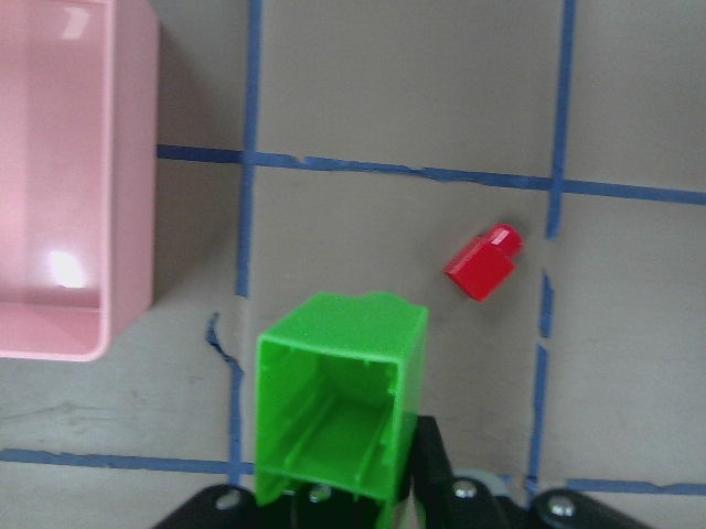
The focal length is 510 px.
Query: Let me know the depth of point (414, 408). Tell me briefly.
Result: Somewhere near 138 millimeters.
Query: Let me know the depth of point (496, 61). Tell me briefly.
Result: Somewhere near 387 millimeters.
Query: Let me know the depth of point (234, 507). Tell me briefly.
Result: Somewhere near 105 millimeters.
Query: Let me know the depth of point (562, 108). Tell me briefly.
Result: Somewhere near 393 millimeters.
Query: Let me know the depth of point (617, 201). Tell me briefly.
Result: Somewhere near 402 millimeters.
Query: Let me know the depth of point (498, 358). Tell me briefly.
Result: Somewhere near 406 millimeters.
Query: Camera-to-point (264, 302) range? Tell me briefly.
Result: About 391 millimeters.
